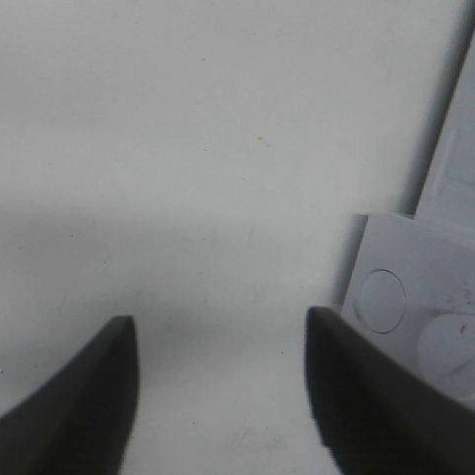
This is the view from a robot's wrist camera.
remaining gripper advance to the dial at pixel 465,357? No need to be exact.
7 centimeters
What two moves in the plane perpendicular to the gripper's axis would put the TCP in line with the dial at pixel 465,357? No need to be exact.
right by 11 centimeters and down by 6 centimeters
